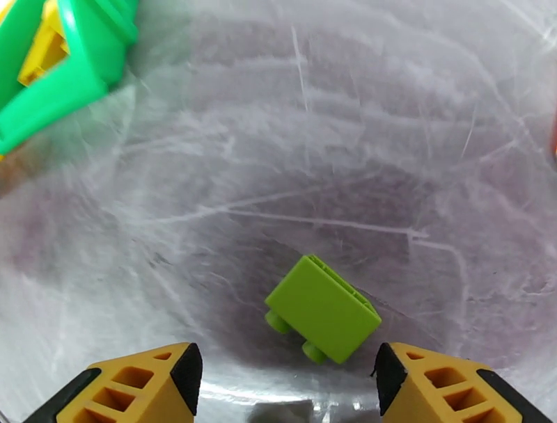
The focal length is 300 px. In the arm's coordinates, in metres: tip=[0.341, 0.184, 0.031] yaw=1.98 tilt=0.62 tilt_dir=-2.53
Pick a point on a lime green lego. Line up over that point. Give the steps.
Lime green lego: pixel (314, 302)
Spot straight below the gripper: (299, 340)
Error right in the image ≈ 0.008 m
Error up in the image ≈ 0.021 m
Image right, in the arm's axes = (cos(yaw), sin(yaw)) = (cos(1.98), sin(1.98)) = (-0.398, 0.917)
Image up, in the arm's axes = (-sin(yaw), cos(yaw)) = (-0.917, -0.398)
Move = error right × image right + error up × image up = 0.008 × (-0.398, 0.917) + 0.021 × (-0.917, -0.398) = (-0.022, -0.001) m
Goal = tip + move = (0.341, 0.184) + (-0.022, -0.001) = (0.319, 0.183) m
Distance to move = √((-0.022)² + (-0.001)²) = 0.022 m
Lined up before moving (within 0.02 m)? 0.022 ≥ 0.02, so no
